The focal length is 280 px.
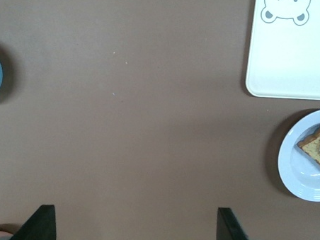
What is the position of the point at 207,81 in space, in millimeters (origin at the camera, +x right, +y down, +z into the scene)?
(101, -82, 594)

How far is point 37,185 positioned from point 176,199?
0.32m

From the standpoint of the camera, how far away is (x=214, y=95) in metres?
0.60

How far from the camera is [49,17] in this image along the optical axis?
0.54m

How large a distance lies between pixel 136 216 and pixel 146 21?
43.9cm

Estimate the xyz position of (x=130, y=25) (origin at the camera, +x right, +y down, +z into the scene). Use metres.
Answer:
(-0.060, -0.192, 0.558)

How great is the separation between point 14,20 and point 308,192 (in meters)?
0.74

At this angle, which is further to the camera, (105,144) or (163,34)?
(105,144)

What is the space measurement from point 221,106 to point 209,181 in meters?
0.18

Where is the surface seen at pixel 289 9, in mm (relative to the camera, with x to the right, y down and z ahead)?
(271, -230, 572)

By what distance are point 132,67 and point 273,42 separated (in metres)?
0.30

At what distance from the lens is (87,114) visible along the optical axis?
0.59 metres

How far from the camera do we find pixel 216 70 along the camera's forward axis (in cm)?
59.0

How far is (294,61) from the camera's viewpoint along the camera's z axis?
59.6 centimetres

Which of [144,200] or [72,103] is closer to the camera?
[72,103]

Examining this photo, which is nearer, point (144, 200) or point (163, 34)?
point (163, 34)

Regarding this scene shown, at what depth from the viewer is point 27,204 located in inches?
24.52

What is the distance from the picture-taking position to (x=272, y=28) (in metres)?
0.58

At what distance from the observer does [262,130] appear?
627mm

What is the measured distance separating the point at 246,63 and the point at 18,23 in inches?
18.82

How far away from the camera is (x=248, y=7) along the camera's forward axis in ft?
1.86
